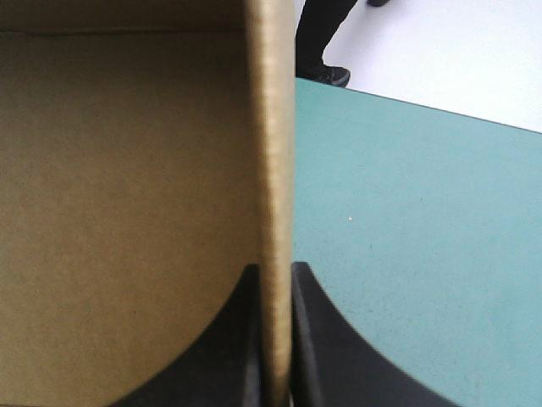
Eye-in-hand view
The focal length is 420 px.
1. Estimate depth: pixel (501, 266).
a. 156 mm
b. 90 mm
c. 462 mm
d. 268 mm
c
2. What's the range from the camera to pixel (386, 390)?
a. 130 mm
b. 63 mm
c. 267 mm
b
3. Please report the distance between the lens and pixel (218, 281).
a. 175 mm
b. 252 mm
a
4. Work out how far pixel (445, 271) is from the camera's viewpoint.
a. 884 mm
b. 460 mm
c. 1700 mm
b
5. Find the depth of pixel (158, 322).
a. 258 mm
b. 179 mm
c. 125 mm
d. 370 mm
b
